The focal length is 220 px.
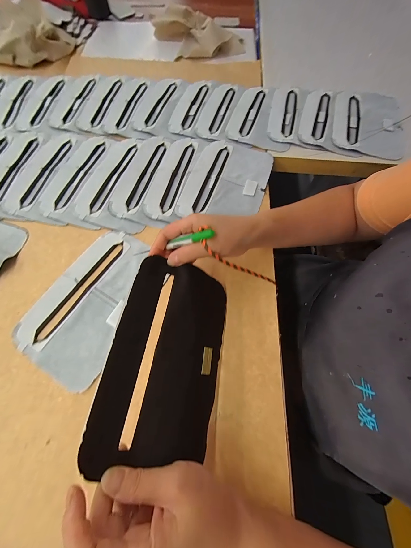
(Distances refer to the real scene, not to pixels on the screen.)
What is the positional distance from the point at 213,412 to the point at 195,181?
333 millimetres

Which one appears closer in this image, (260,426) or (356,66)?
(260,426)

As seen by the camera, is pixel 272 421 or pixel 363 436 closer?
pixel 363 436

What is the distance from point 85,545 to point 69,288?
247mm

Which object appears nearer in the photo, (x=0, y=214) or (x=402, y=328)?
(x=402, y=328)

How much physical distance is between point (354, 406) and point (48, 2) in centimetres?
105.6

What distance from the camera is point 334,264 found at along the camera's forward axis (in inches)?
18.82

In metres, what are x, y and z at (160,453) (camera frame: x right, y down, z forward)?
(-0.063, 0.245, 0.334)

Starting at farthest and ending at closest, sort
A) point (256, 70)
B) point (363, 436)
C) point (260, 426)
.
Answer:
point (256, 70)
point (260, 426)
point (363, 436)

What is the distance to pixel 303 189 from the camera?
724 mm

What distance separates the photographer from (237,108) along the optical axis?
43.9 centimetres

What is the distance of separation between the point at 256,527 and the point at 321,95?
0.675m

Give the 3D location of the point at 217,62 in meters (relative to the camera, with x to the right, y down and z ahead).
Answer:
(0.030, -0.530, 0.510)

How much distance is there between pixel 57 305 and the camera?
0.305 m

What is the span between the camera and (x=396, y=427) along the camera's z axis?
0.593ft

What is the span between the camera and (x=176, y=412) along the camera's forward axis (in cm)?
37.6

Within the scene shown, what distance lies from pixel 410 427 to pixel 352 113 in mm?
534

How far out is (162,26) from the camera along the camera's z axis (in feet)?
1.709

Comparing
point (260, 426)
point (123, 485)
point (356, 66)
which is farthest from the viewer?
point (356, 66)

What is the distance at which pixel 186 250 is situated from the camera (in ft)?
0.832

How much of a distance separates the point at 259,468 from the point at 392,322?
0.194 m

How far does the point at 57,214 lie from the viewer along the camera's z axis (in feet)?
1.162

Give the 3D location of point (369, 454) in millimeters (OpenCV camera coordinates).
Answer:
(132, 143, 193)
